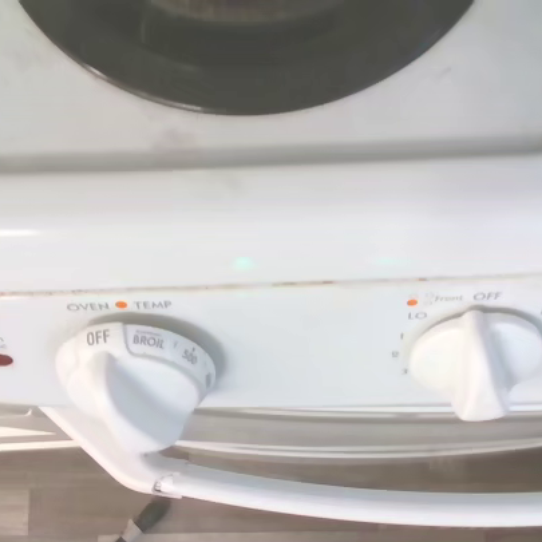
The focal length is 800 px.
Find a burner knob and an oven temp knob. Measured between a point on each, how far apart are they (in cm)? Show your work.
Burner knob: at (477, 360), depth ≈ 28.4 cm
Oven temp knob: at (134, 383), depth ≈ 29.1 cm
Offset in the image plane ≈ 12.3 cm
Depth offset = 29.1 - 28.4 = 0.7 cm
Total distance = √(offset in the image plane² + depth offset²) = √(12.3² + 0.7²) = 12.3 cm
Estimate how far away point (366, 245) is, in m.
0.266
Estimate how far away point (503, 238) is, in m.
0.265
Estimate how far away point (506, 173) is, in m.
0.259
